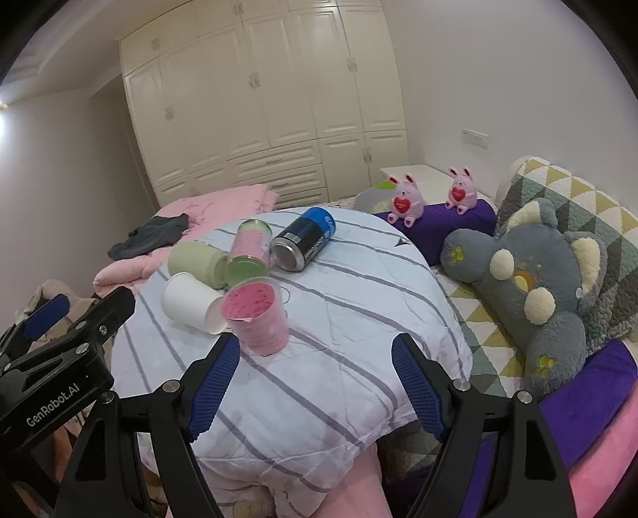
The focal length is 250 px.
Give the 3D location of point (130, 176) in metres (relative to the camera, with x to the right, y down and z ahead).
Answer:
(-2.635, -1.389, 2.599)

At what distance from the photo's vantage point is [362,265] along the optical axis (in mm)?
355

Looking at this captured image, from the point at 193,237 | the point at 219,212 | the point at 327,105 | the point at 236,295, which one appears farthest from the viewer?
the point at 327,105

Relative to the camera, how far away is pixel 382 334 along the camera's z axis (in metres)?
0.250

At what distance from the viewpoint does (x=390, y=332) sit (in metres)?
0.250

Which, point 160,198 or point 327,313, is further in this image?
point 160,198

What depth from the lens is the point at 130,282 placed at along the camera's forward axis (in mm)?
937

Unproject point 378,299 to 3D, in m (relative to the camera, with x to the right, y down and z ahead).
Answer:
(0.077, 0.032, 0.291)

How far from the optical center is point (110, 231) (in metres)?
2.238

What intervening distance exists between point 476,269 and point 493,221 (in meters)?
0.241

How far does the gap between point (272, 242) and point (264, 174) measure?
1771mm

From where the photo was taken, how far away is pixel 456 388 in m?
0.070

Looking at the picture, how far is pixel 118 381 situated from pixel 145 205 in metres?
3.730

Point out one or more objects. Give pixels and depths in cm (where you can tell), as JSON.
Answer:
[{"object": "striped round table", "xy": [339, 318], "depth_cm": 27.9}, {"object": "white paper cup", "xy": [191, 303], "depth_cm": 27.2}, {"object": "pale green cup", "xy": [195, 264], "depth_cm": 35.0}, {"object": "grey plush toy", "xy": [538, 287]}]

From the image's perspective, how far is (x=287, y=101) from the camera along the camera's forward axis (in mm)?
1571

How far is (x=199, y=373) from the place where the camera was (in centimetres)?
8.0

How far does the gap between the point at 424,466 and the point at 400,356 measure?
1.488 ft

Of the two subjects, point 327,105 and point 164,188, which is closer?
point 327,105
